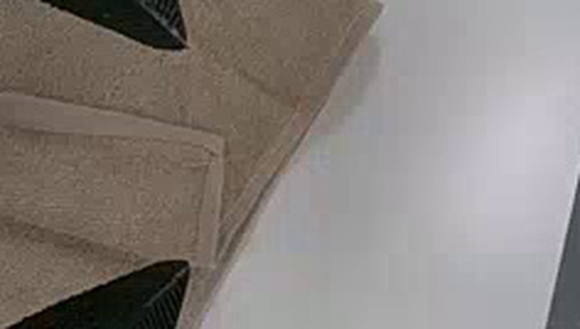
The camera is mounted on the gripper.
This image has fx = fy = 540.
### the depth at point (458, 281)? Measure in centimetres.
35.3 cm

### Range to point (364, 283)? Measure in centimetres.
33.6 cm

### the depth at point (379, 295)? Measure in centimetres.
33.7 cm

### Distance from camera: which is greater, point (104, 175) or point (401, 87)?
point (401, 87)

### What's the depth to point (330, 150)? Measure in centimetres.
35.0 cm

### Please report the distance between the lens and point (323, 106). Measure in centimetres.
34.5 cm

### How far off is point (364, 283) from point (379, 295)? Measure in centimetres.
1.3 cm

